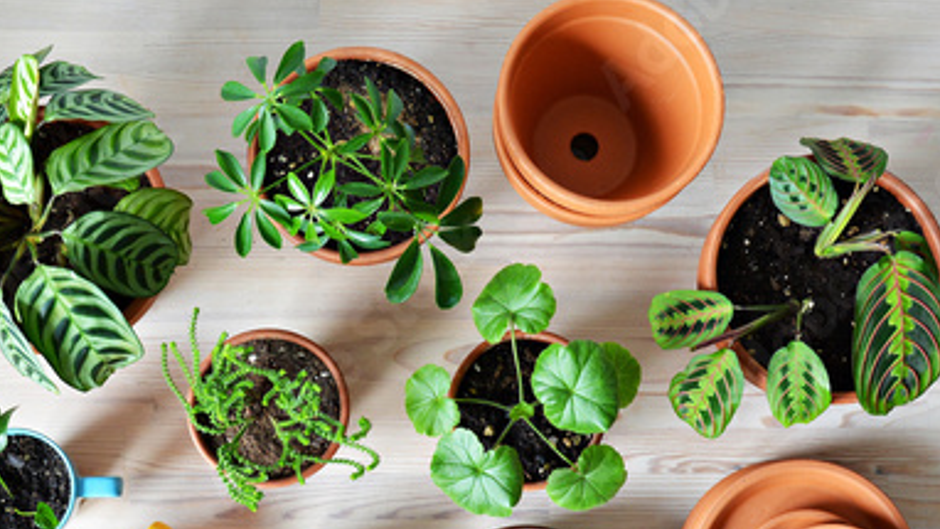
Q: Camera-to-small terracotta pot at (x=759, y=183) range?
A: roughly 33.3 inches
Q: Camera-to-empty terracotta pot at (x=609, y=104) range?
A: roughly 35.5 inches
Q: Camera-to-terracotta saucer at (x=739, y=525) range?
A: roughly 33.8 inches
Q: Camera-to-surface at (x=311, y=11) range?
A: roughly 36.1 inches
